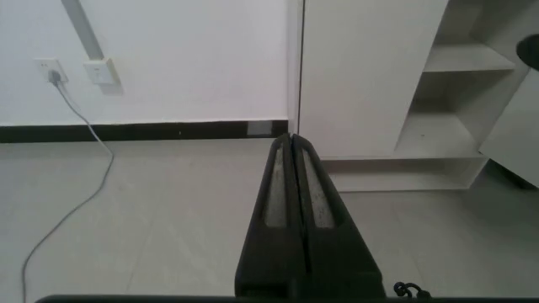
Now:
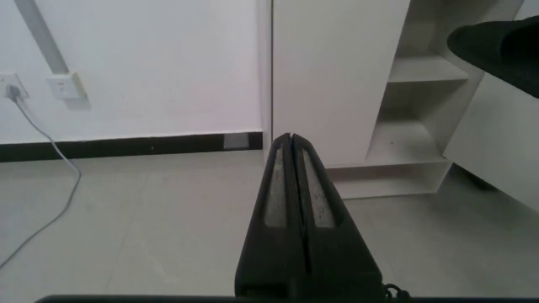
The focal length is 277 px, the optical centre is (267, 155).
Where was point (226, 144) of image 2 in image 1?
[250, 131]
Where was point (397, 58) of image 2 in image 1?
[436, 46]
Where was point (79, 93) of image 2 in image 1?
[113, 79]
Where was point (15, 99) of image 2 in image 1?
[56, 84]
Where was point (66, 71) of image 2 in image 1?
[102, 57]
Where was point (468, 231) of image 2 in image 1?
[502, 232]
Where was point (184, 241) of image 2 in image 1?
[210, 224]
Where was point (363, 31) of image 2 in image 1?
[400, 18]
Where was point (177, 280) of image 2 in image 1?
[202, 262]
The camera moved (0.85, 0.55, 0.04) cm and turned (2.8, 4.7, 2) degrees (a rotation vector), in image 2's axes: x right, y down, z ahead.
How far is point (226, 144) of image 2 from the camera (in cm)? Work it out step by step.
In image 1: (250, 131)
Lens distortion: small
With the camera's turn undone = (250, 131) rotated by (-2.8, -4.7, -2) degrees = (227, 145)
Shift in x = 227 - 226 = 1 px, too small to triangulate
Depth by eye ~ 101.3 cm
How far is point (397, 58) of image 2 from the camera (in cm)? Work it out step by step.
In image 1: (436, 46)
Lens distortion: small
With the camera's turn undone = (436, 46) rotated by (-2.8, -4.7, -2) degrees = (400, 61)
Shift in x = 400 - 397 = 3 px, too small to triangulate
Depth by eye ~ 76.5 cm
